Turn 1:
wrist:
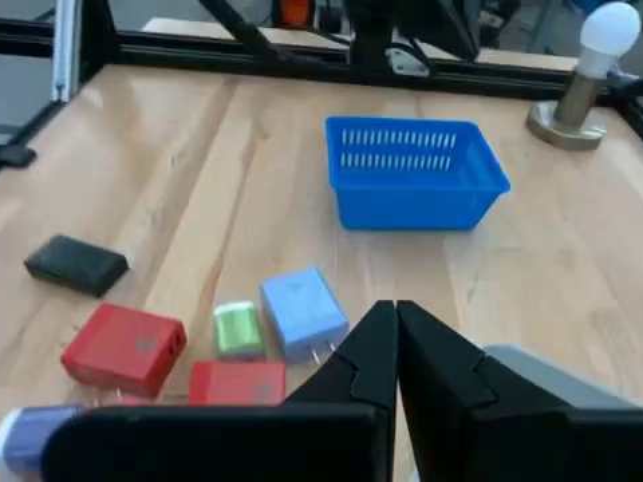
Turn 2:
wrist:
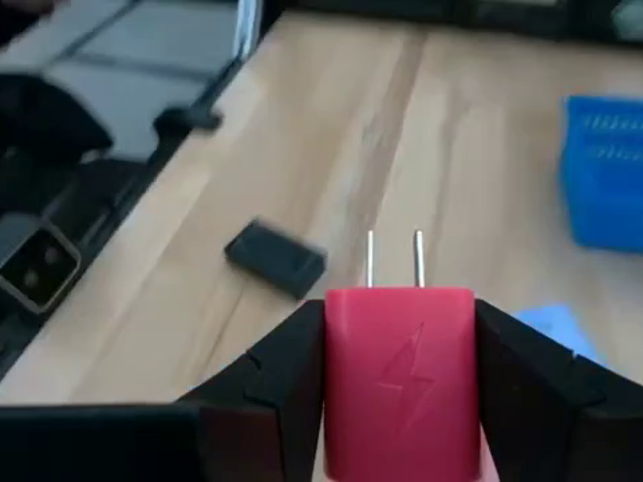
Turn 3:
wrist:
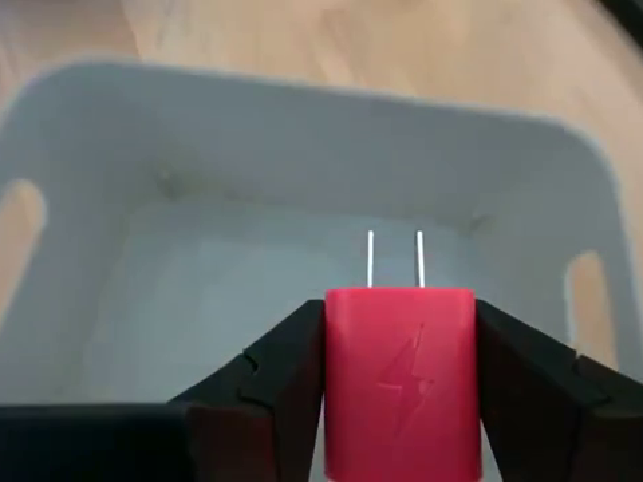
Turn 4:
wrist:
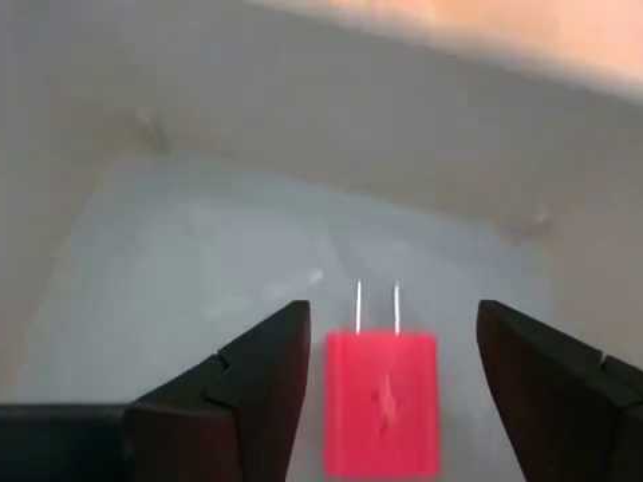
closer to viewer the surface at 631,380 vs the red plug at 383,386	The surface at 631,380.
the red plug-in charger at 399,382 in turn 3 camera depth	0.084 meters.
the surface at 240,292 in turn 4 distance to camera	0.162 meters.
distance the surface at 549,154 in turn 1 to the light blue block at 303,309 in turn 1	0.379 meters.
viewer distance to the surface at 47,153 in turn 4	0.170 meters.
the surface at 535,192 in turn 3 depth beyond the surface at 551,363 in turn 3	0.097 meters.
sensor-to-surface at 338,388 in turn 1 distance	0.062 meters.
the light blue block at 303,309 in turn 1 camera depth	0.291 meters.
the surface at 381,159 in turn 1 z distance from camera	0.443 meters.
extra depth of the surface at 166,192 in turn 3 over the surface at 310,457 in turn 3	0.129 meters.
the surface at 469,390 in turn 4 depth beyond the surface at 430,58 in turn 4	0.047 meters.
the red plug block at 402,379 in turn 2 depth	0.085 meters.
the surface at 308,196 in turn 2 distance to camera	0.341 meters.
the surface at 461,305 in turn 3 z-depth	0.087 meters.
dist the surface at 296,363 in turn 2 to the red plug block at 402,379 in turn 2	0.025 meters.
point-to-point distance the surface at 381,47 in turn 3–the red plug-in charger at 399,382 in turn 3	0.230 meters.
